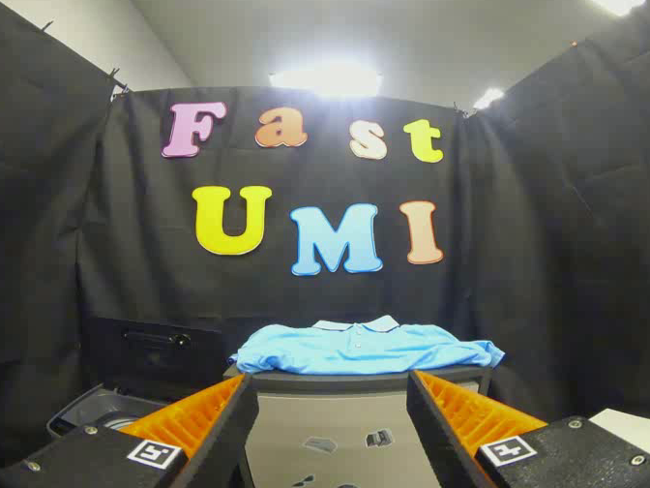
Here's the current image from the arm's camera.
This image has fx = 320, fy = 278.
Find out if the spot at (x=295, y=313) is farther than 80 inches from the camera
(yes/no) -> no
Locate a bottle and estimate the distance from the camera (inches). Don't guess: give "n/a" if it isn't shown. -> n/a
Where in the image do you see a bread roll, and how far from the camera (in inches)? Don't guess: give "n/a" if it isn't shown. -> n/a
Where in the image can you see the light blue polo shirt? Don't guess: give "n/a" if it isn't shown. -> (x=368, y=349)
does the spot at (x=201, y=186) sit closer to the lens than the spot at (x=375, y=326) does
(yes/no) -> no
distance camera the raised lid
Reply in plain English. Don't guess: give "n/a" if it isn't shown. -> Somewhere near 23.9 inches.
